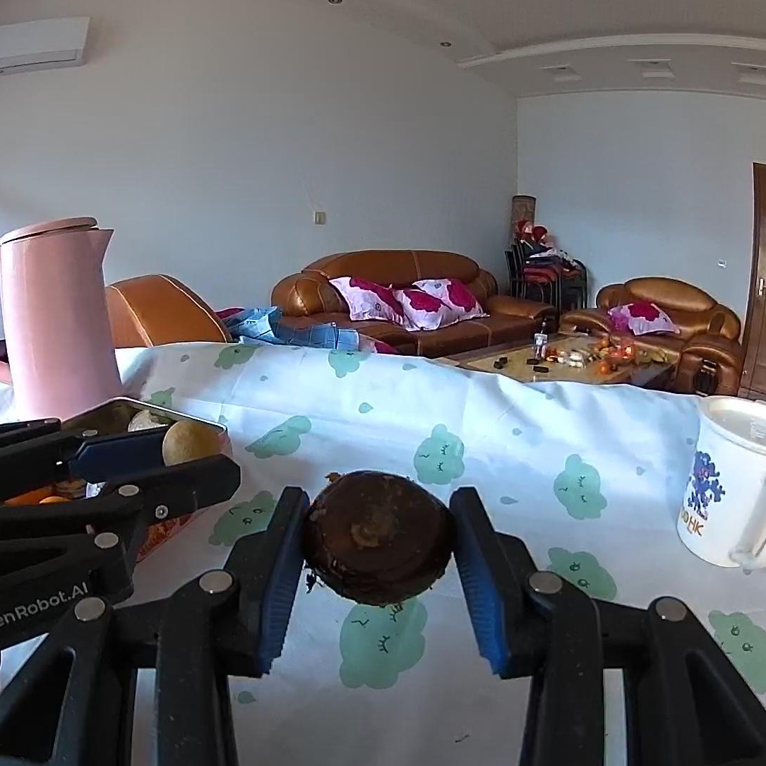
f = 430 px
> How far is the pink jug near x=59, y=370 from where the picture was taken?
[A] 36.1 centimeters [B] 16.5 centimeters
A
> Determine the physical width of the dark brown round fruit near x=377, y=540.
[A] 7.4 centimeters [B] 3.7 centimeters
B
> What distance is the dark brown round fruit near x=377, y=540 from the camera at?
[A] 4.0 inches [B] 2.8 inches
A
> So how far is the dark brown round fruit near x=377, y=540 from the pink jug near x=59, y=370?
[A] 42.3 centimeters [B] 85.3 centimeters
A
